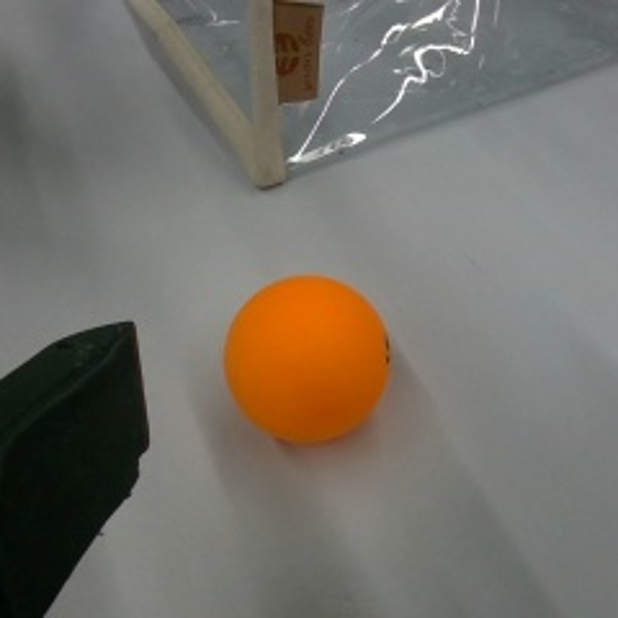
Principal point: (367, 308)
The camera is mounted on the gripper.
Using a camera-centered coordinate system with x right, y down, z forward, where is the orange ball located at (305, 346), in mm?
(-13, 8, 120)
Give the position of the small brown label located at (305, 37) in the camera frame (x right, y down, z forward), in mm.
(-20, -88, 182)
